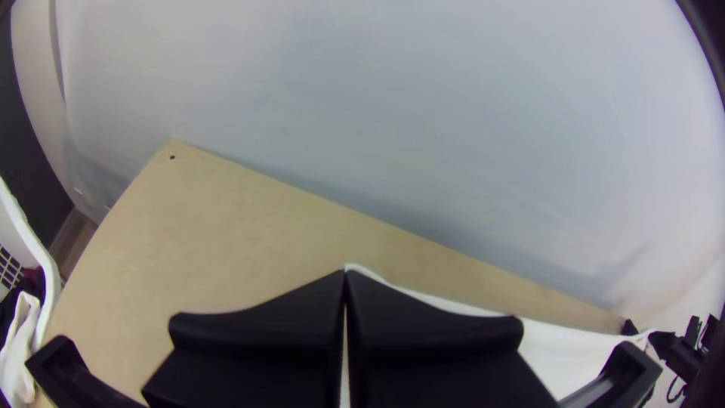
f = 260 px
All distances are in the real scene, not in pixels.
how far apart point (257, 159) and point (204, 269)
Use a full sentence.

Measured point to point, point (257, 159) and point (204, 269) are 5.3 inches apart.

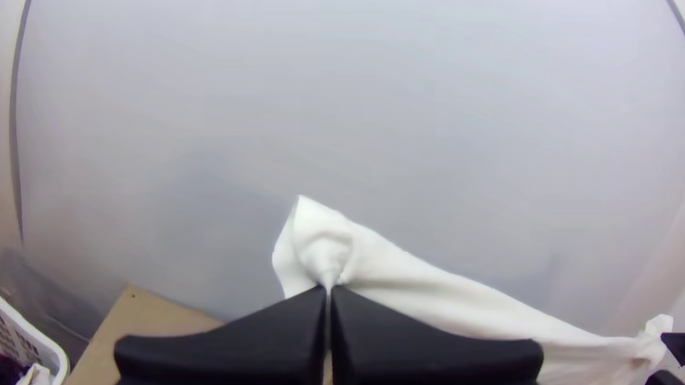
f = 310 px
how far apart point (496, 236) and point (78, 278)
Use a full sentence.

Measured point to point, point (496, 236) and point (78, 278) are 36.1 inches apart.

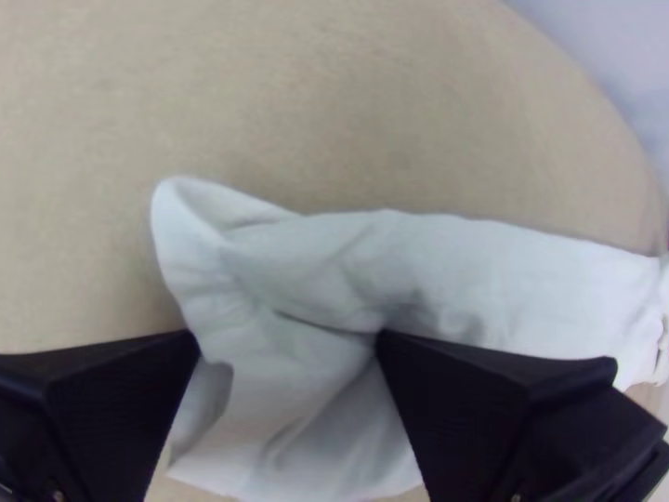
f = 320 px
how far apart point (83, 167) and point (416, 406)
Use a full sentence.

Measured point to point, point (83, 167) and point (416, 406) are 5.3 inches apart.

